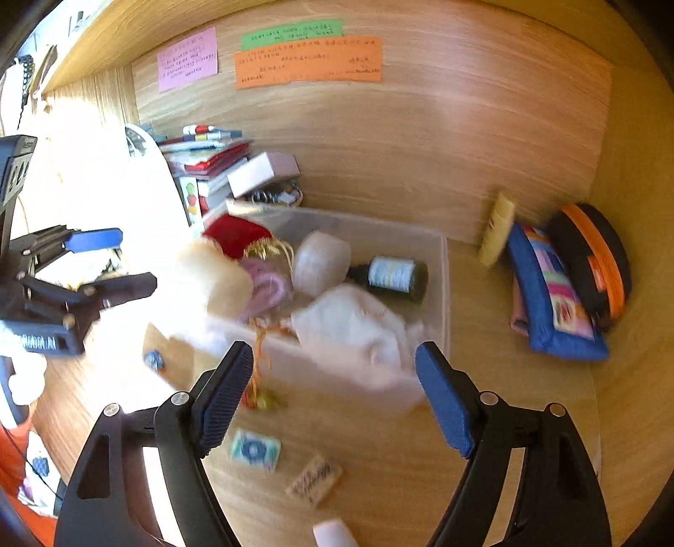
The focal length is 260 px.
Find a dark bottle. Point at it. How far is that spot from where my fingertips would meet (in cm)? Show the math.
Where the fingertips would meet: at (336, 349), depth ≈ 12.9 cm
Dark bottle: at (393, 275), depth ≈ 23.6 cm
Forward = object depth − fingertip depth = 23.6 − 12.9 = 10.7 cm
Right of the fingertips ≈ 5.3 cm
Down from the fingertips ≈ -3.9 cm
Straight-line distance = √(forward² + right² + down²) = √(10.7² + 5.3² + (-3.9)²) = 12.6 cm
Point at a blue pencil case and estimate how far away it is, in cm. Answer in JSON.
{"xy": [551, 294], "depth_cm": 18.5}
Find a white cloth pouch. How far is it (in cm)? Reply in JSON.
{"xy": [354, 327], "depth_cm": 16.1}
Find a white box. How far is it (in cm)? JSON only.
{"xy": [260, 170], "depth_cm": 29.3}
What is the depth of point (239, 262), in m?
0.253
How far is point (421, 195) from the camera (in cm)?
32.3
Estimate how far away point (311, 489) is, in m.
0.137
